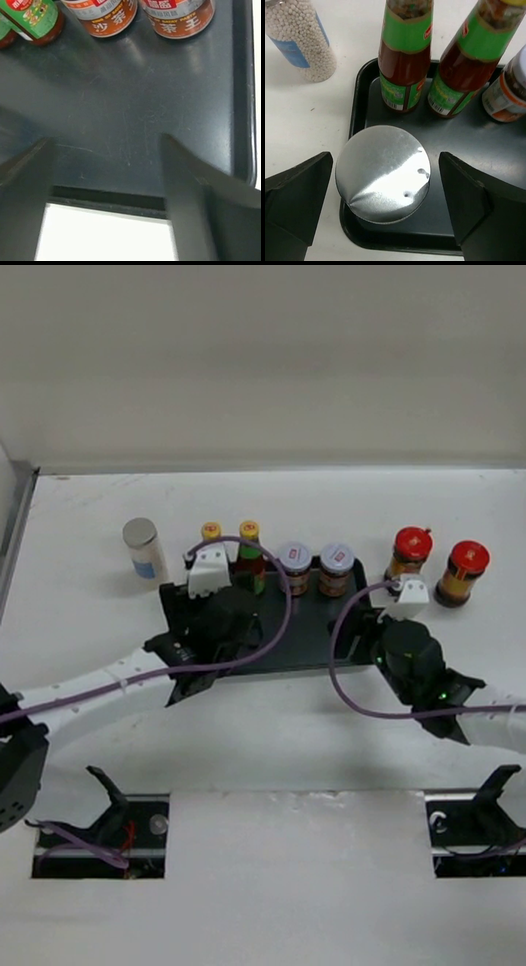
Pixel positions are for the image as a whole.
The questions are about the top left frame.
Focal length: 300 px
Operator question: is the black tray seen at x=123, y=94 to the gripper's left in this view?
No.
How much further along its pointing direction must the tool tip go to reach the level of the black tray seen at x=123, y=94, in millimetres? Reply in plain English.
Ignoring sideways offset, the black tray seen at x=123, y=94 is ahead of the fingertips along the gripper's axis by 106 millimetres.
